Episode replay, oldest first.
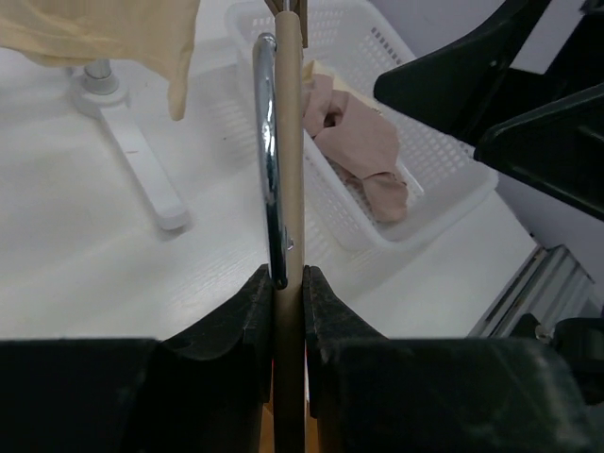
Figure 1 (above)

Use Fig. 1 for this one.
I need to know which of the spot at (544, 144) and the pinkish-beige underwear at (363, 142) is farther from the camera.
The pinkish-beige underwear at (363, 142).
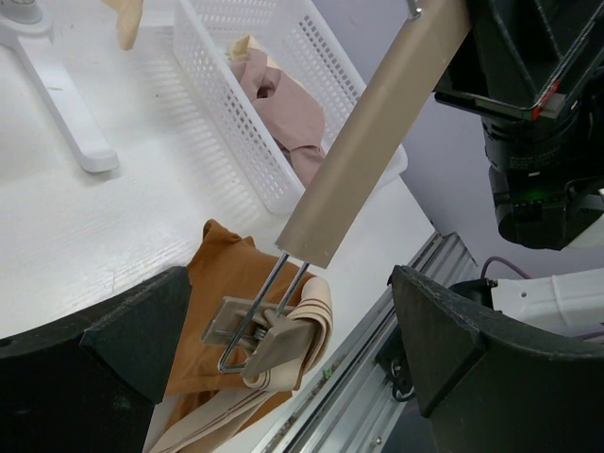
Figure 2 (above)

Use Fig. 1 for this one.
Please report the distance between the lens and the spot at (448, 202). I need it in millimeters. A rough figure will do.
Around 482mm.
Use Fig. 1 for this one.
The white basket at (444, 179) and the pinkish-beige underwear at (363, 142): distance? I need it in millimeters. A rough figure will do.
Around 151mm.
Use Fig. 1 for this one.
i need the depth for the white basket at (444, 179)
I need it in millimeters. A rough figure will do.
Around 547mm.
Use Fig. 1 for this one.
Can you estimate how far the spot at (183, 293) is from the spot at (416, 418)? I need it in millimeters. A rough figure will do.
Around 371mm.
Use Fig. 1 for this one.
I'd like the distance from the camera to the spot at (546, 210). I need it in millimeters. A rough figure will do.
Around 665mm.
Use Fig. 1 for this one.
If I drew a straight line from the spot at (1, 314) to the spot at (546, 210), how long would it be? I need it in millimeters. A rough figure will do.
Around 789mm.
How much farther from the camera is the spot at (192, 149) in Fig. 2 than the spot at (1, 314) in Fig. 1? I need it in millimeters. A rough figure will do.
159mm.
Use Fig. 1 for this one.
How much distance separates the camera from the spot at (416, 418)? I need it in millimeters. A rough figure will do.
Around 30mm.
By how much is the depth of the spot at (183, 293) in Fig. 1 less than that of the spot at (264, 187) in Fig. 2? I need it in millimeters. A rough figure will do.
95mm.
